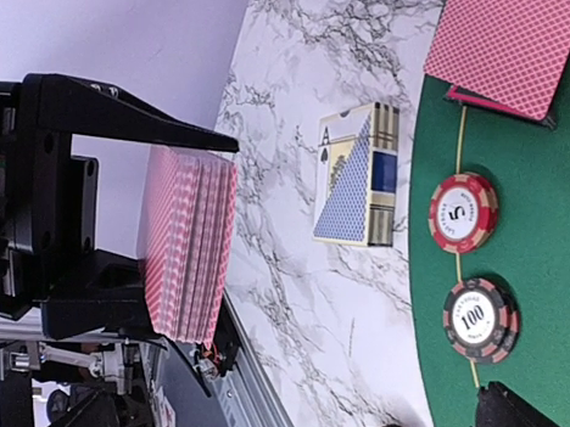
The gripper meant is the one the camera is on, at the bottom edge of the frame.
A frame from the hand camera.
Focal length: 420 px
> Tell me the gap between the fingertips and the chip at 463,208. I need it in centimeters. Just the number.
14.2
